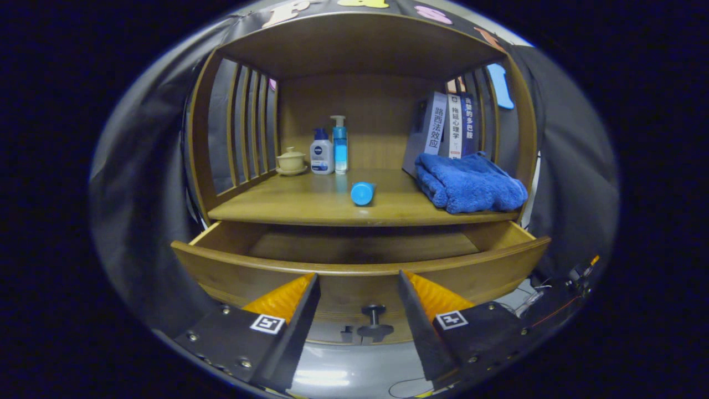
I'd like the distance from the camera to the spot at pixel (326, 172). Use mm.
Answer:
Roughly 459 mm.
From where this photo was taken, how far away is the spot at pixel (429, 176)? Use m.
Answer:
It's roughly 0.277 m from the lens.
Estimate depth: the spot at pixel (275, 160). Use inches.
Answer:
Somewhere near 18.9 in.
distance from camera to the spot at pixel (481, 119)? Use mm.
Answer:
It's roughly 295 mm from the lens.
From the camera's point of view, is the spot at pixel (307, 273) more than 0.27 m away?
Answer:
no
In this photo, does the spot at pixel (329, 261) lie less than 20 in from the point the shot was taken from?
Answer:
yes
